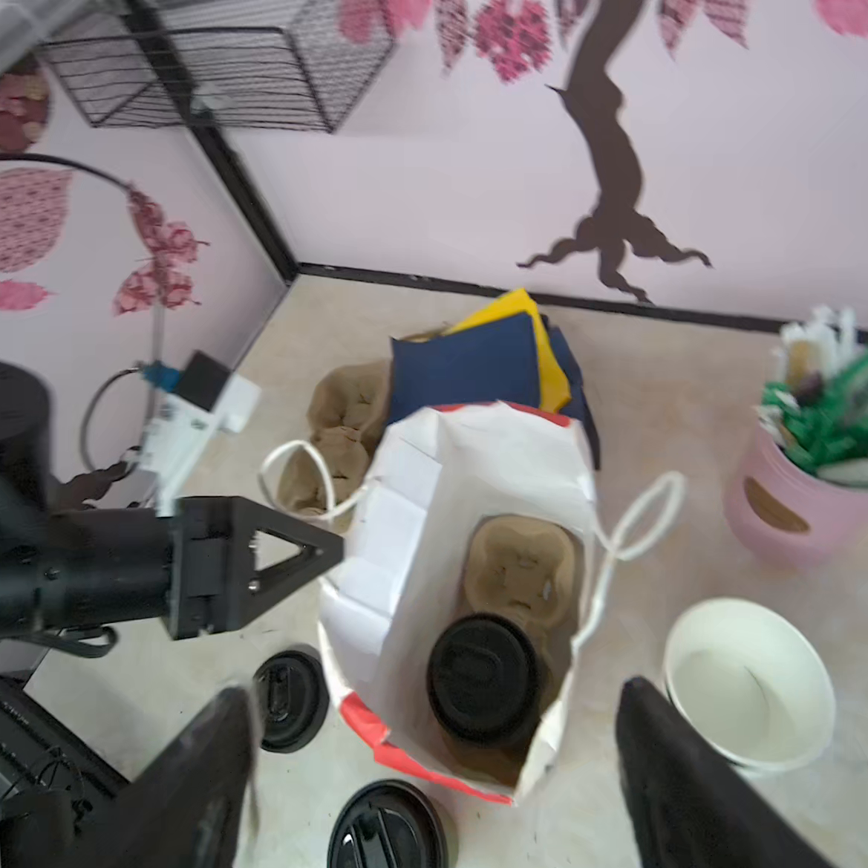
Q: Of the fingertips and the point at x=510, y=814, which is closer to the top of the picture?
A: the fingertips
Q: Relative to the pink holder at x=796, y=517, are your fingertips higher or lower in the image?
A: lower
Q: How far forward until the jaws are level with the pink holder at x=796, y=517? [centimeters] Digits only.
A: 26.6
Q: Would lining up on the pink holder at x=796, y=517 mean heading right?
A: yes
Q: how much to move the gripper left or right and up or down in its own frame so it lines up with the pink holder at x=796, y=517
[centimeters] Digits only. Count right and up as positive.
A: 30.2, -16.1
